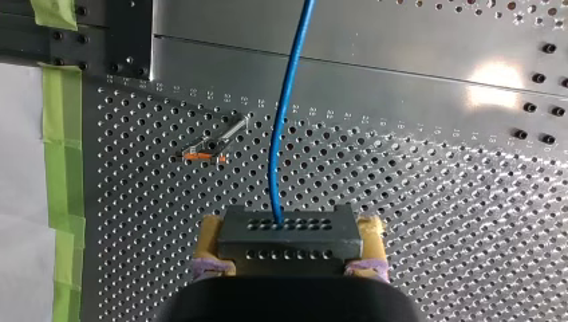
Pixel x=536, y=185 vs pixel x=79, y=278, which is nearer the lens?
Pixel x=536, y=185.
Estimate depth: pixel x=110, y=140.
Around 49.3cm.
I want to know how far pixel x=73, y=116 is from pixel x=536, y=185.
Around 54.7cm.
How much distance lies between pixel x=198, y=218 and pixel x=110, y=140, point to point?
Around 14.3cm.
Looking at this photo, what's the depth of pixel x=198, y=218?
Around 51.1cm.
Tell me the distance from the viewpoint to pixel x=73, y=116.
Around 48.9cm.
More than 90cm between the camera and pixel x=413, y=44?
No.
